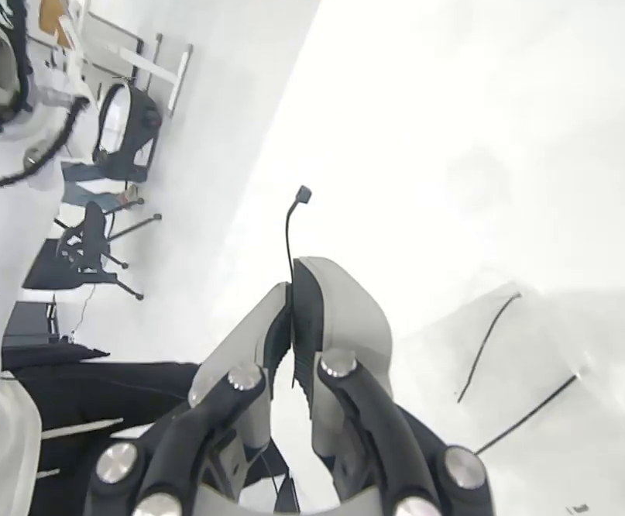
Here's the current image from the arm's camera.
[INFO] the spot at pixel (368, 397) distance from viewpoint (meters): 0.08
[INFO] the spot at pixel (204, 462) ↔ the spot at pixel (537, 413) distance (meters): 0.24
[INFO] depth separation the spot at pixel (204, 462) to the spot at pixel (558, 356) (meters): 0.16
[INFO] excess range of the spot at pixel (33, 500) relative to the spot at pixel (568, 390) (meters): 0.34
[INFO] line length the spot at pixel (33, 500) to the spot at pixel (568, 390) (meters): 0.83
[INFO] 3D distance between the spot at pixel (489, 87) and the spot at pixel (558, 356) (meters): 0.21
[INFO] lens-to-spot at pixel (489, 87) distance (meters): 0.29
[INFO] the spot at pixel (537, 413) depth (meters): 0.23
